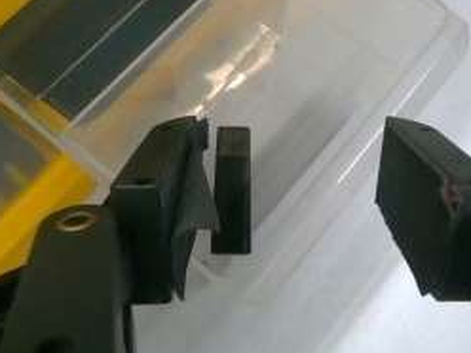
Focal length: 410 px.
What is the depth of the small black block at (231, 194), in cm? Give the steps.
Actual span ≈ 5.8 cm
Edges: (231, 128), (231, 253)
Apparent span = 253 − 128 = 125 px
Distance from the camera = focal length × actual span / apparent span = 410 × 5.8 / 125 = 19.0 cm
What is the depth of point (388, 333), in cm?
20.3
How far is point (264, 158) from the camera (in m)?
0.224
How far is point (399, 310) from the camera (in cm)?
20.6
